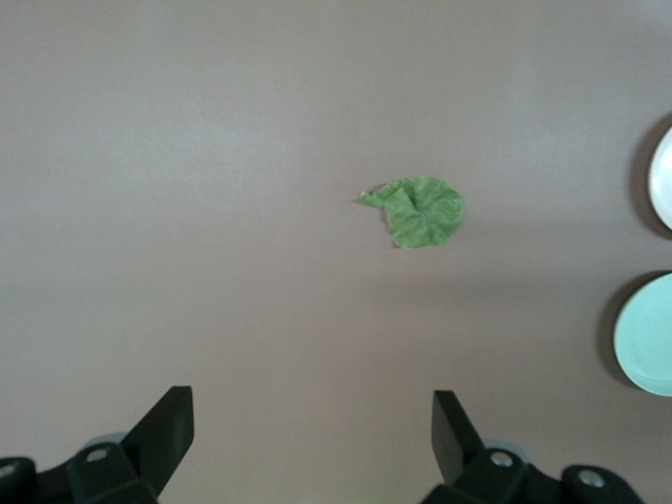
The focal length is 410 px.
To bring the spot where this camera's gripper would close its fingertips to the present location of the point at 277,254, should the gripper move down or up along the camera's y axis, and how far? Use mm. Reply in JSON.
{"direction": "up", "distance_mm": 65}

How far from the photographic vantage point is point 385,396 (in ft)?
2.123

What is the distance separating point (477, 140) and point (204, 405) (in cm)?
58.4

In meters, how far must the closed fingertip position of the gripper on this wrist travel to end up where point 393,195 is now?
0.450

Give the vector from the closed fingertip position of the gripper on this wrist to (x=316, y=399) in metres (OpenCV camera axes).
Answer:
(-0.026, 0.166, 0.483)

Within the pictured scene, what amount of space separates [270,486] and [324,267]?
0.384m

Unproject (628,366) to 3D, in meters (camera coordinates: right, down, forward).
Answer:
(0.447, 0.171, 0.623)

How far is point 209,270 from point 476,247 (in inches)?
15.80

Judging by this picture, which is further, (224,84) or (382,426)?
(382,426)

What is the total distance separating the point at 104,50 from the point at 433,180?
1.617 ft

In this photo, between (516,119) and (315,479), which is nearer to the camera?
(516,119)

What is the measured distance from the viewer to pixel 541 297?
2.037ft

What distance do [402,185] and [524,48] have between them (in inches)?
9.88

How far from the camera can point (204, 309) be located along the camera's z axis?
2.041 ft

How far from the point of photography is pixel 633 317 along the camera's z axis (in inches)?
24.10

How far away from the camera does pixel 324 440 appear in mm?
660

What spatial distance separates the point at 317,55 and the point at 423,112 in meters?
0.168

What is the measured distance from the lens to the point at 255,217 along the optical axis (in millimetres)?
599

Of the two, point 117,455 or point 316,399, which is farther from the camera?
point 316,399

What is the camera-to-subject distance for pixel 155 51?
1.834 feet

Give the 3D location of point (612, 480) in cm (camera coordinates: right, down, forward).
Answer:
(6.4, 5.3, 9.5)

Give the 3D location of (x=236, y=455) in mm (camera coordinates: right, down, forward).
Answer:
(-168, 326, 664)

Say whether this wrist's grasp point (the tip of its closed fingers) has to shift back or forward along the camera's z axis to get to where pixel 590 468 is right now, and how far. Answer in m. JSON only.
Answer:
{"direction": "back", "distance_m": 0.063}

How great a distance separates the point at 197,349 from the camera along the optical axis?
2.077ft

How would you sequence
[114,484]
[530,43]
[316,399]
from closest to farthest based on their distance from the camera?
1. [114,484]
2. [530,43]
3. [316,399]

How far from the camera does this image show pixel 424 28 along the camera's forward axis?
1.824ft

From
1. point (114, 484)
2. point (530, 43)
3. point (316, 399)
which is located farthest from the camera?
point (316, 399)
